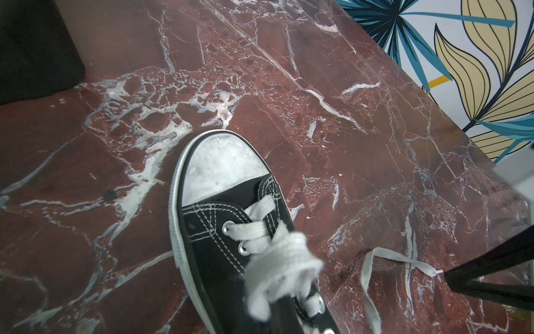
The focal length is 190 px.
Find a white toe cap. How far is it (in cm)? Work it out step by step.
Pixel: (220, 165)
Edge pixels: (205, 138), (226, 189)
Apparent size = √((226 - 205)² + (189 - 138)²) = 55 px
True size ≈ 4.2 cm
Depth = focal length × true size / apparent size = 190 × 4.2 / 55 = 14.5 cm
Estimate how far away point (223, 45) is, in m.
0.258
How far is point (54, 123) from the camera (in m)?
0.150
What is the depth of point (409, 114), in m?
0.362
